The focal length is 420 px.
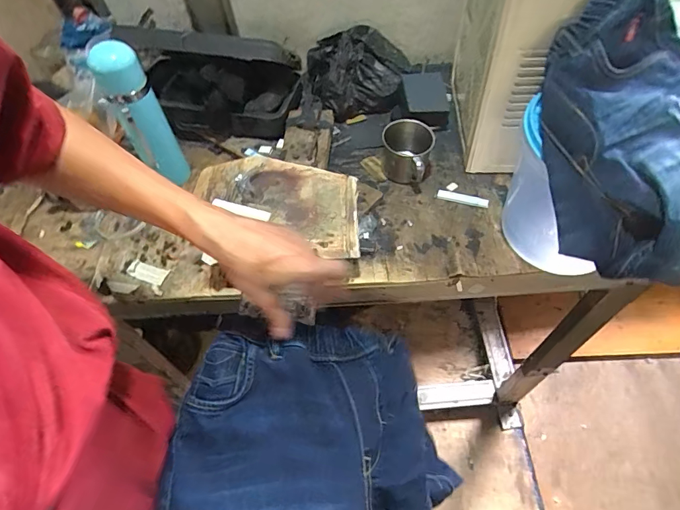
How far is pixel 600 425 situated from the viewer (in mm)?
1261

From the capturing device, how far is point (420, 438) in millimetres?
526

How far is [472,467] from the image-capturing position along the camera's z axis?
1225 millimetres

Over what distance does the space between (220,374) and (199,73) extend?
507 millimetres

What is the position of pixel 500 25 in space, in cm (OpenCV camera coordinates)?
(21.8, -31.2, 56.6)

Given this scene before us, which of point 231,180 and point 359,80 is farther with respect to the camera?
point 359,80

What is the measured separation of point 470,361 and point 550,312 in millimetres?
318

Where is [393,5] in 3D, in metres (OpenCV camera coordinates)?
(0.112, -0.520, 0.880)

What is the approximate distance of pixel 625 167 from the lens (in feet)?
1.325

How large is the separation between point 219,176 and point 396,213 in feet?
0.925

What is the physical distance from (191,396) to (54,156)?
26.7 cm

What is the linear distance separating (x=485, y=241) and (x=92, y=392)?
53.3 cm

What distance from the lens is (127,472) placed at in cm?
39.7

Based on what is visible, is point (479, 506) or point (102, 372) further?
point (479, 506)

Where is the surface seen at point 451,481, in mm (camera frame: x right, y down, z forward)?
(154, 313, 577)

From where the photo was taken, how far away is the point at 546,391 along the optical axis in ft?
4.335

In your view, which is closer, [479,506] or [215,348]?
[215,348]

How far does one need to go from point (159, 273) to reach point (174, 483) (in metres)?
0.314

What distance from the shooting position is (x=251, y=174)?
2.172 ft

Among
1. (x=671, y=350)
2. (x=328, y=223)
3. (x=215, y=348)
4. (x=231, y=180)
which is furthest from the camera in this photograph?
(x=671, y=350)

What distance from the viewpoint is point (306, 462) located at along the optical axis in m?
0.443

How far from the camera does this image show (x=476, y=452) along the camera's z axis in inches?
49.32

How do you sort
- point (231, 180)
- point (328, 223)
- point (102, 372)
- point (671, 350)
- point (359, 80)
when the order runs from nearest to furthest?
point (102, 372) < point (328, 223) < point (231, 180) < point (359, 80) < point (671, 350)
